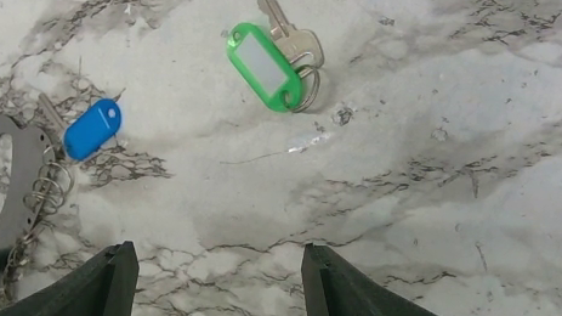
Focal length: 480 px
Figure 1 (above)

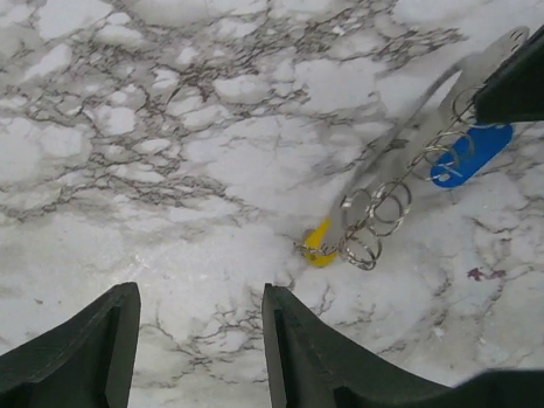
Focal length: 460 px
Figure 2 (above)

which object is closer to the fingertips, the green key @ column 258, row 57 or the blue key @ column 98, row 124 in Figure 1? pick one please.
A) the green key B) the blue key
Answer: A
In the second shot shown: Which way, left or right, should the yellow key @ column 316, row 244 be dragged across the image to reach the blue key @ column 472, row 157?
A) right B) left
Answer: A
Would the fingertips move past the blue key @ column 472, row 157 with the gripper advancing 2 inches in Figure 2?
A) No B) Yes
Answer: A
